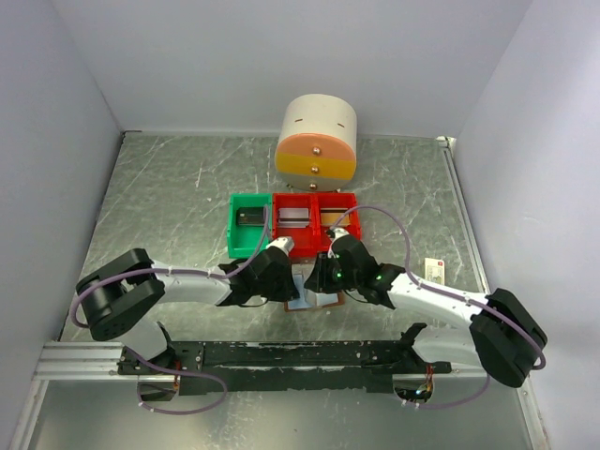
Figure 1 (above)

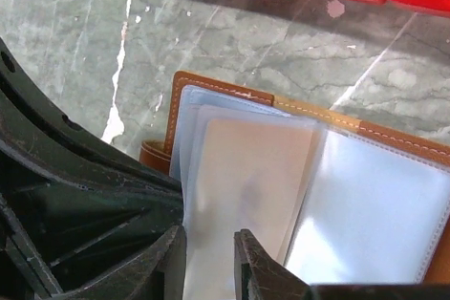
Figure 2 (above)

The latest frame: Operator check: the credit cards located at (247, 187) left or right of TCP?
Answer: right
